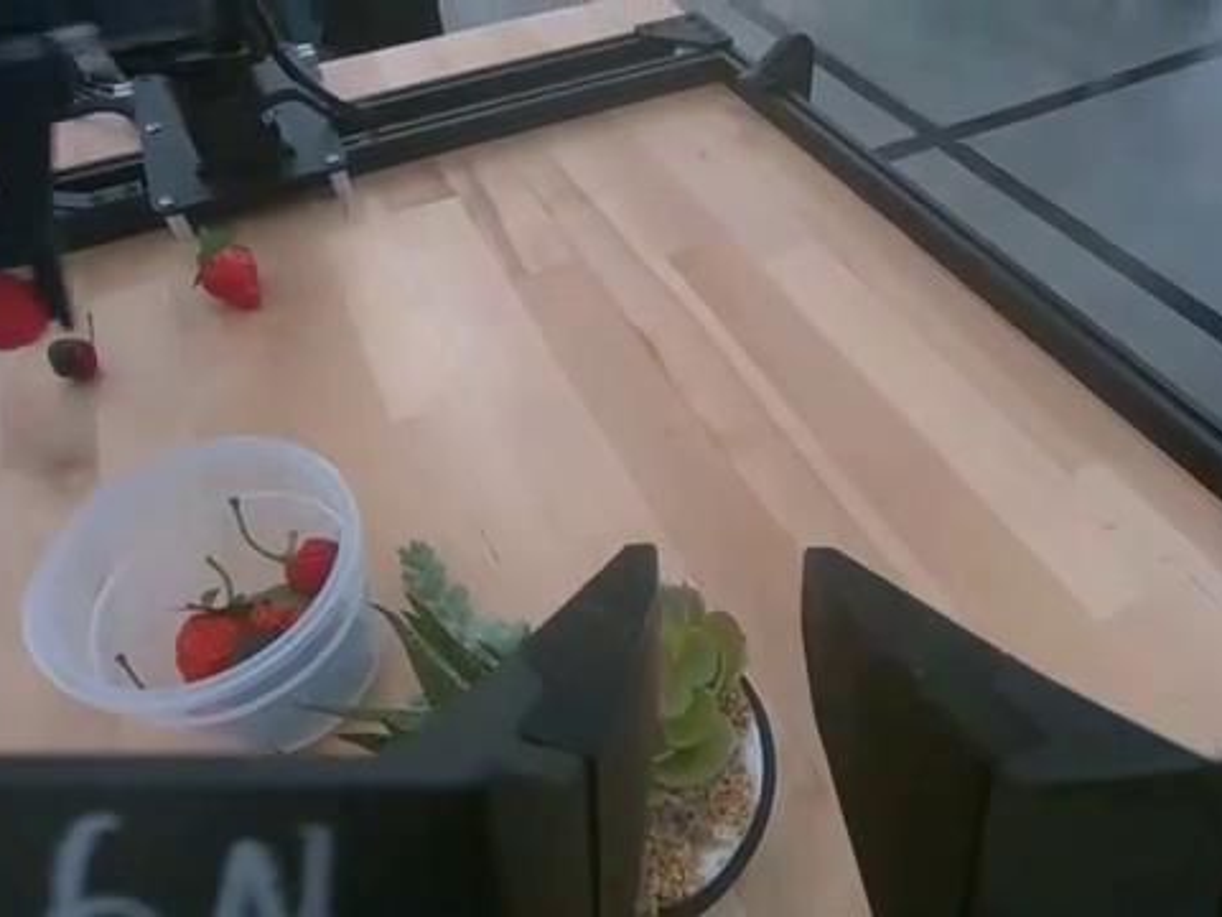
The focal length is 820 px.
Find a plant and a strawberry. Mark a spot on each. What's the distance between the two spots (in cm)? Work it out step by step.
Plant: at (701, 635), depth ~ 26.0 cm
Strawberry: at (225, 276), depth ~ 47.7 cm
Gap across the image ~ 31.3 cm
Depth gap = 47.7 - 26.0 = 21.7 cm
Total distance = sqrt(gap across the image**2 + depth gap**2) = sqrt(31.3**2 + 21.7**2) = 38.1 cm
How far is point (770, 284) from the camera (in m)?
0.499
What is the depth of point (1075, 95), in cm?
260.6
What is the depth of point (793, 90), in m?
0.644
